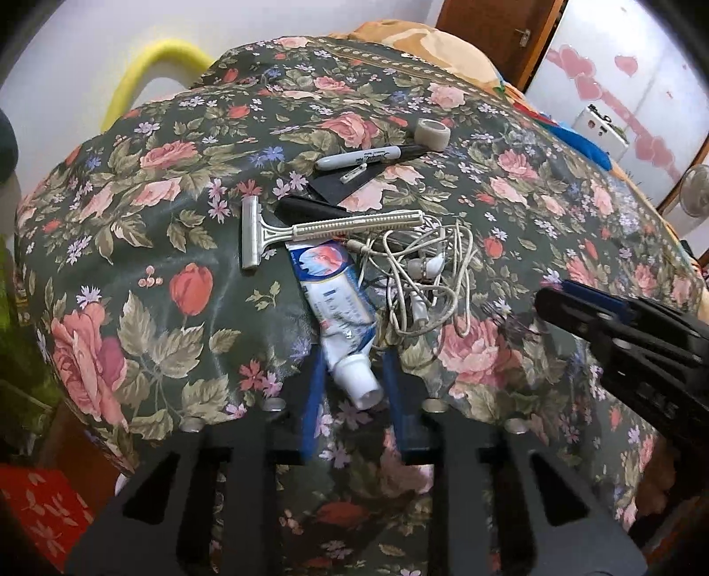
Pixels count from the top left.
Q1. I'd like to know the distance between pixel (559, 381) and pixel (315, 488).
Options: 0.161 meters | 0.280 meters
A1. 0.161 meters

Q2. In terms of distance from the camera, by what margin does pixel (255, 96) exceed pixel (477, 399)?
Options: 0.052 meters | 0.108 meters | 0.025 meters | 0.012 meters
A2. 0.108 meters

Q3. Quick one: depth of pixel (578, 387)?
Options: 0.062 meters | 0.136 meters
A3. 0.136 meters

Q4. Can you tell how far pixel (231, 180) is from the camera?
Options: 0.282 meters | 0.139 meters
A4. 0.139 meters

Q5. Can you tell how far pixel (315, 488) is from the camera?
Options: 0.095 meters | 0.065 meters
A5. 0.095 meters

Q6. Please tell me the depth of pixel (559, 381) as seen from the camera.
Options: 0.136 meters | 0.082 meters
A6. 0.136 meters

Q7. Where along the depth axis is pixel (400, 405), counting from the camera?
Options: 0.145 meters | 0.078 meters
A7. 0.078 meters

